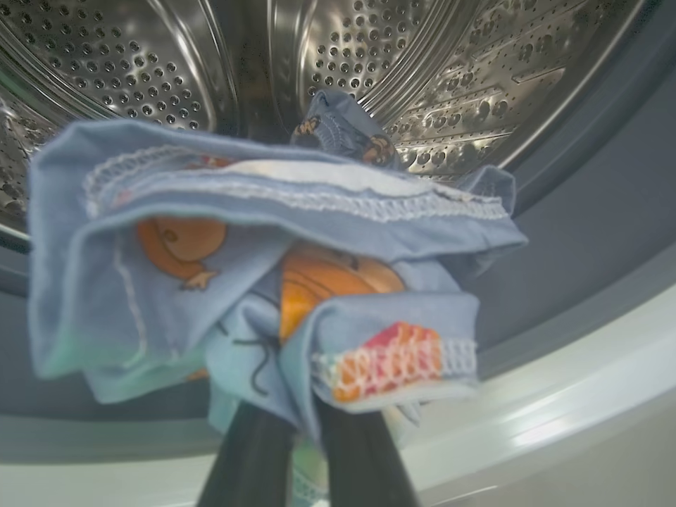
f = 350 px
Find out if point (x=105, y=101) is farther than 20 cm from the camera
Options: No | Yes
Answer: Yes
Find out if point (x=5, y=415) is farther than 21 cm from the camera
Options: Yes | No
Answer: No
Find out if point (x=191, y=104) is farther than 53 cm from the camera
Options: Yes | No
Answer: No
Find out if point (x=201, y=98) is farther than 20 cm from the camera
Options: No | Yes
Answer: Yes
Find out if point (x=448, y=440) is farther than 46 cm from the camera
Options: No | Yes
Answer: No
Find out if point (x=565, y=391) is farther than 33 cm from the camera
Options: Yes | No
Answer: No
